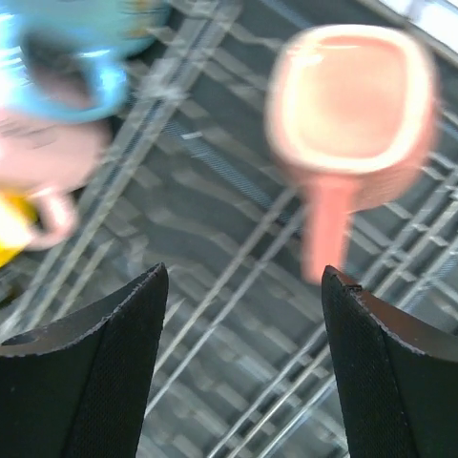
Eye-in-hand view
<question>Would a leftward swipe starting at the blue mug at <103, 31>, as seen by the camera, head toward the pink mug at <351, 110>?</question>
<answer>No</answer>
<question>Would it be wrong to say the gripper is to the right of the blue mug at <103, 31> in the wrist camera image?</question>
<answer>No</answer>
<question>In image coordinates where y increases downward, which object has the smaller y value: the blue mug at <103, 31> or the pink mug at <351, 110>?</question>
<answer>The blue mug</answer>
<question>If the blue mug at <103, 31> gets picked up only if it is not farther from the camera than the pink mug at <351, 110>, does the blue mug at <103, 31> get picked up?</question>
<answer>No</answer>
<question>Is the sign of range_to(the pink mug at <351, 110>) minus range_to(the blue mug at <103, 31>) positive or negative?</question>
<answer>Negative</answer>
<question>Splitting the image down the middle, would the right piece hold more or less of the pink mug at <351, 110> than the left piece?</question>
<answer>More</answer>
